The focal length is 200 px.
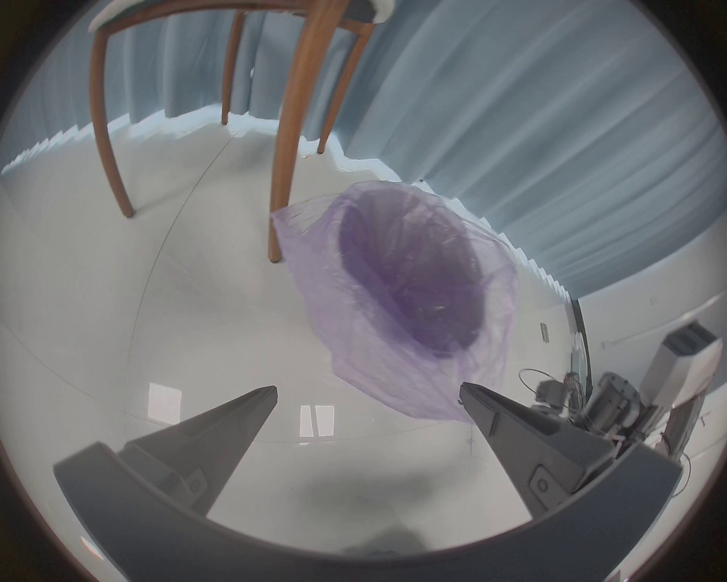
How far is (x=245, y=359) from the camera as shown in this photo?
29.9cm

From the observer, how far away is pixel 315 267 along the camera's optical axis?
0.17 metres

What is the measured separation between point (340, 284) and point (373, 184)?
0.430 ft

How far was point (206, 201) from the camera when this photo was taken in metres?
0.34

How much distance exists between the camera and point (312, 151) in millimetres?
533

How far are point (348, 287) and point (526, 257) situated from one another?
1359 millimetres

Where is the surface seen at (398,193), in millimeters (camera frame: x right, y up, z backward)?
(44, 122, -226)

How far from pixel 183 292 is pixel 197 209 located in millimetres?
192

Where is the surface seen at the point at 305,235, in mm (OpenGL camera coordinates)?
(-53, 52, -172)

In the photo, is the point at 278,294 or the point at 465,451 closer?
the point at 278,294

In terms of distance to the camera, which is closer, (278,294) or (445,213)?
(445,213)

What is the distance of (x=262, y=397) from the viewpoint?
0.08 metres

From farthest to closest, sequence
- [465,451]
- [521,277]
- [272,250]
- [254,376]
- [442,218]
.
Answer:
[521,277]
[465,451]
[272,250]
[254,376]
[442,218]

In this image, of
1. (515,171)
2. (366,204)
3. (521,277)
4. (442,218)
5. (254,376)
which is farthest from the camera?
(521,277)

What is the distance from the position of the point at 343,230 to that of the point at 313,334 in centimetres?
24.4

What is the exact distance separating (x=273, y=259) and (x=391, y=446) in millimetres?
458

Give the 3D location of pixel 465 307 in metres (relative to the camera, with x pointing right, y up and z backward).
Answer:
(0.137, -0.021, -0.246)

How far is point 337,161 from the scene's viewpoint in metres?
0.57

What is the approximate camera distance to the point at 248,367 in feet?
0.98

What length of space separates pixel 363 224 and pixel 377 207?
28 mm

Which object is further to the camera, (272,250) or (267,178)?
(267,178)

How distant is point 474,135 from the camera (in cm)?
46.7

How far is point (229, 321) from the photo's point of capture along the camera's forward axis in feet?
1.00
